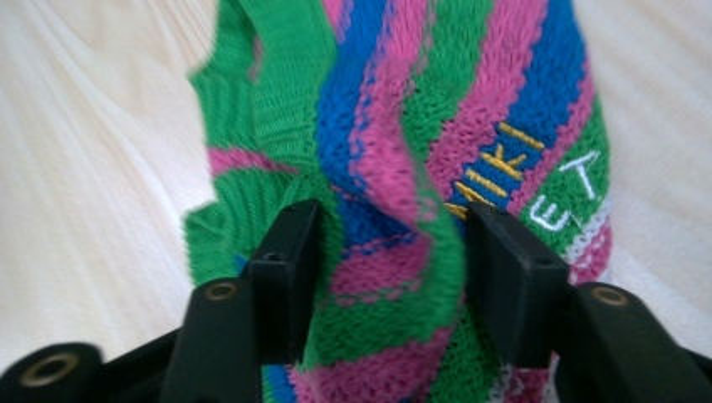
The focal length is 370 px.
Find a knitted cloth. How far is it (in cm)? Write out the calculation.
Position in the image: (398, 109)
Endpoints: (217, 200), (605, 200)
Apparent size = 605 - 217 = 388 px
True size ≈ 10.7 cm
Distance from the camera = focal length * true size / apparent size = 370 * 10.7 / 388 = 10.2 cm
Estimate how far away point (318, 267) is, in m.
0.09
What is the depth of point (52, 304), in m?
0.14
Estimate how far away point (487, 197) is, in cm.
9.7
